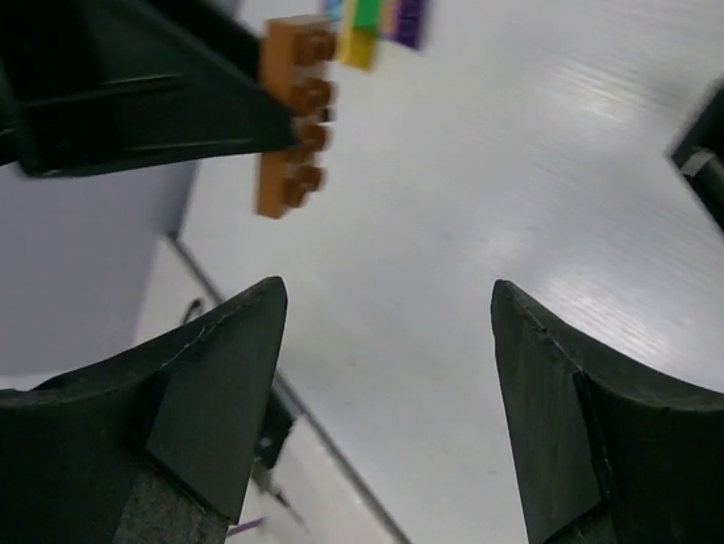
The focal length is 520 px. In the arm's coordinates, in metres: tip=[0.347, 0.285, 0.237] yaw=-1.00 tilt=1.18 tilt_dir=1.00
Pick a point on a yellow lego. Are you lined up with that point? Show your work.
Yellow lego: at (358, 44)
Spot straight below the gripper: (654, 289)
Error right in the picture ≈ -0.226 m
Error up in the picture ≈ 0.214 m
Picture right, in the arm's axes = (cos(yaw), sin(yaw)) = (cos(-1.00), sin(-1.00)) = (0.540, -0.841)
Picture up, in the arm's axes = (-sin(yaw), cos(yaw)) = (0.841, 0.540)
Move = error right × picture right + error up × picture up = -0.226 × (0.540, -0.841) + 0.214 × (0.841, 0.540) = (0.058, 0.306) m
Goal = tip + move = (0.347, 0.285) + (0.058, 0.306) = (0.405, 0.591) m
Length of the move = √(0.058² + 0.306²) = 0.311 m
Lined up (within 0.02 m)? 0.311 ≥ 0.02, so no
